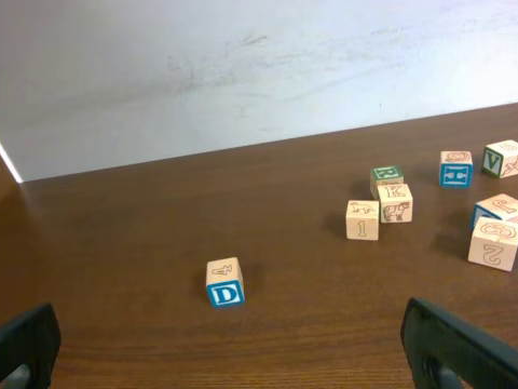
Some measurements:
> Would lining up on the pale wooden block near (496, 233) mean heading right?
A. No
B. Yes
B. Yes
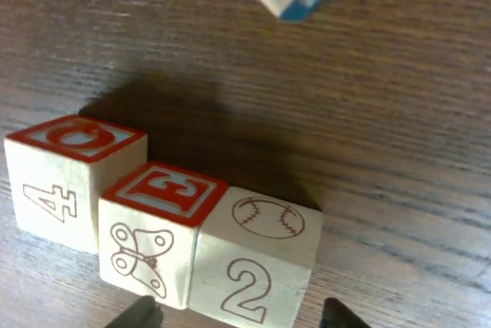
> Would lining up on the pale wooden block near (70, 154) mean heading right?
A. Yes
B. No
B. No
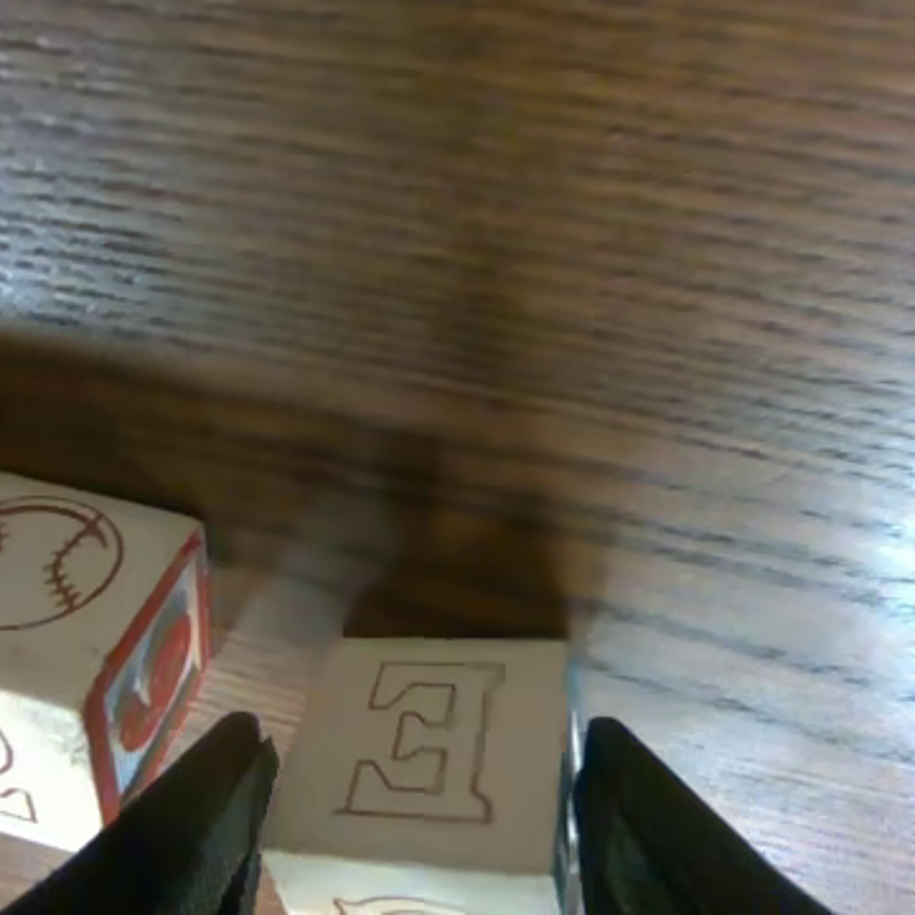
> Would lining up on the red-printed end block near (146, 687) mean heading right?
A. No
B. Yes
A. No
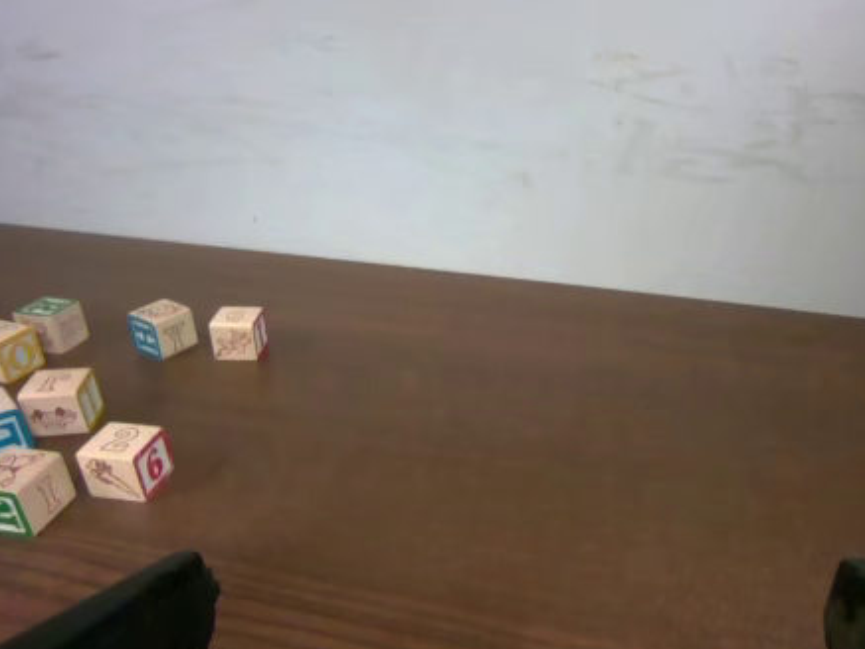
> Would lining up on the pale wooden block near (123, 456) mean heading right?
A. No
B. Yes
A. No
